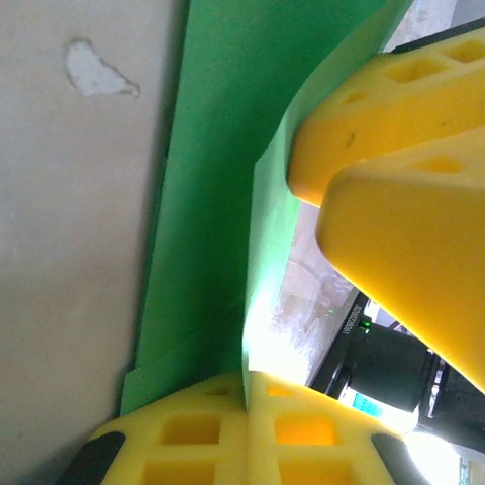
| gripper-frame vertical shift to the green sheet at <252, 51> (cm; positive means up) | 7 |
